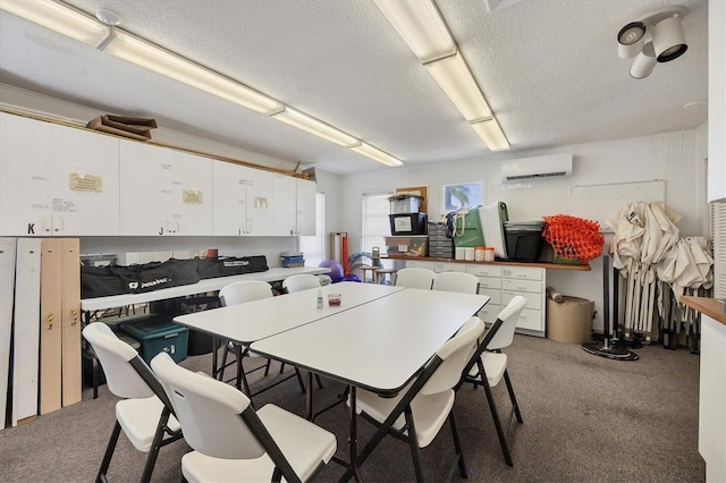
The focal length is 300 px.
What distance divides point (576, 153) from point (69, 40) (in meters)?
5.68

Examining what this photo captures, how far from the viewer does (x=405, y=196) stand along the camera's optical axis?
17.7ft

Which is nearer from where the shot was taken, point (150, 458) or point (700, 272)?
point (150, 458)

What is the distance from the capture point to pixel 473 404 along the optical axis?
2.43 metres

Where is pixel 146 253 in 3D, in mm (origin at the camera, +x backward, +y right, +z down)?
(-3572, -2603, 143)

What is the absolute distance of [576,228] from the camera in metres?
3.87

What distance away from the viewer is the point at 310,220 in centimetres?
533

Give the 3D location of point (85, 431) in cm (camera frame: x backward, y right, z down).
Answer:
(-212, -198, 136)

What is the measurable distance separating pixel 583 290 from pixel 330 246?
4524 mm

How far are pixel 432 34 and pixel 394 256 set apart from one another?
148 inches

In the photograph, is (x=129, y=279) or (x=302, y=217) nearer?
(x=129, y=279)

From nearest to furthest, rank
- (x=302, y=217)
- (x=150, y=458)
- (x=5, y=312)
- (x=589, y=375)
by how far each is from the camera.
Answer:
(x=150, y=458) < (x=5, y=312) < (x=589, y=375) < (x=302, y=217)

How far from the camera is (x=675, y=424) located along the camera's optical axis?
7.00 feet

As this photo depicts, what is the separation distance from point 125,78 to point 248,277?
258 cm

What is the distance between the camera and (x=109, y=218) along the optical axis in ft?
9.70

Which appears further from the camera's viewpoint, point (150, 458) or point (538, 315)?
point (538, 315)

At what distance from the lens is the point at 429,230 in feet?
17.0

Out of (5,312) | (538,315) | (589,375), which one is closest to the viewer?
(5,312)

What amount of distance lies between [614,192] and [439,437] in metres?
4.17

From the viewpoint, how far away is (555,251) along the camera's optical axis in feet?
13.1

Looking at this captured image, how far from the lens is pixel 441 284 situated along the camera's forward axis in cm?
343

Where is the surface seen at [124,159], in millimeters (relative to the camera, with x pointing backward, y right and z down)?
(-3055, -2459, -847)

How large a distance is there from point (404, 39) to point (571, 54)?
132cm
